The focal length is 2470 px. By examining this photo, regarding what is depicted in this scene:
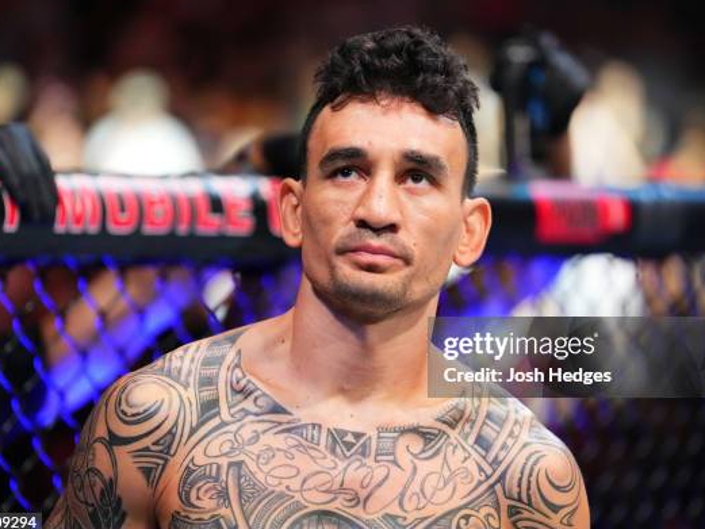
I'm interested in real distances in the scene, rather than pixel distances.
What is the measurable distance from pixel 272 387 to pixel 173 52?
23.6 ft

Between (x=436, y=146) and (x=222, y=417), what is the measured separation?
464mm

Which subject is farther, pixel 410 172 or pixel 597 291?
pixel 597 291

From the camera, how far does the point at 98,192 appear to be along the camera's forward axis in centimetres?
339

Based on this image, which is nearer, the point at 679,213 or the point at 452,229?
the point at 452,229

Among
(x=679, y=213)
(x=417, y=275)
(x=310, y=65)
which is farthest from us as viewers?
(x=310, y=65)

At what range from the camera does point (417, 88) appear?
3270 millimetres

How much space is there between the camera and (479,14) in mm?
12620

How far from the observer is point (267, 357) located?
346cm

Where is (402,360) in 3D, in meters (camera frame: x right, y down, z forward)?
(0.07, 0.14, 3.47)

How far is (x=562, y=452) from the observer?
3.44 metres

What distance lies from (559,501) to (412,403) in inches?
10.3

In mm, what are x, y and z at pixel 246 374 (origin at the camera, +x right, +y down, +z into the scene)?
(-146, 151, 3405)

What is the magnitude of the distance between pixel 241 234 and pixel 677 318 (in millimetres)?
902

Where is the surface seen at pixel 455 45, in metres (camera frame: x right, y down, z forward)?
(0.49, -1.04, 11.70)

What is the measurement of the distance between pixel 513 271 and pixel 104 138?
169 inches

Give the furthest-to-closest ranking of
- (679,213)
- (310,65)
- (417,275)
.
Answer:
(310,65) > (679,213) > (417,275)

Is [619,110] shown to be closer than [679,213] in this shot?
No

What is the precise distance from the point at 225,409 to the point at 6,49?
661cm

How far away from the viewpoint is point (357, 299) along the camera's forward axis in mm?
3198

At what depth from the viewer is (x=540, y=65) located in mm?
4501

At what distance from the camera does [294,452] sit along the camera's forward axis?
3.29 metres

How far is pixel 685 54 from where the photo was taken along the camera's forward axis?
14.1m
